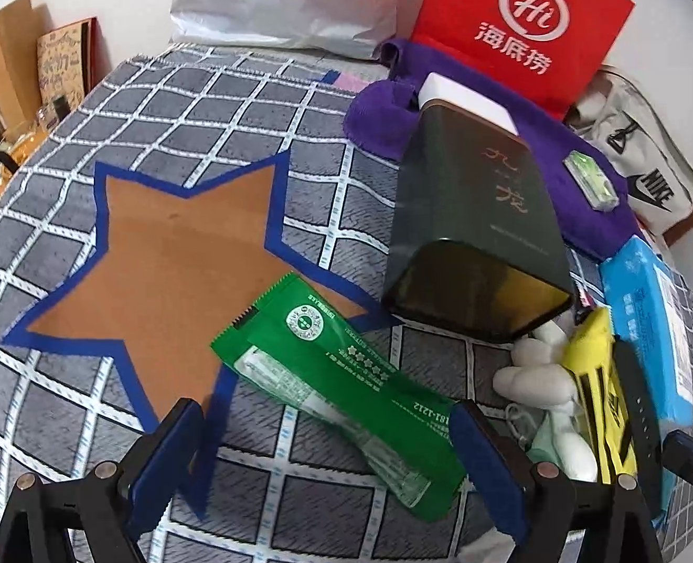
### What is the distance between the camera and the point at (x=511, y=110)? A rough figure will do.
13 in

### How far back from the lens is the point at (x=149, y=555)? A rough figure will do.
3 in

### How far is it from the point at (x=175, y=457) over to the point at (x=511, y=110)? A rough figure will do.
18 in

### Can you tell if the point at (x=175, y=457) is closer to the camera than the point at (x=82, y=293)?
Yes

### How far is the point at (x=200, y=307) from where the picture was taken? A rough figure will do.
5 in

### Where along the depth axis is the point at (x=405, y=251), counting from the camera? A rough figure will do.
5 in

### Depth of the point at (x=446, y=530) from the viewer? A rough figure will do.
4 in

### How long would a straight line from the point at (x=446, y=530) to the point at (x=200, y=307) be? A rough figure will do.
6 in

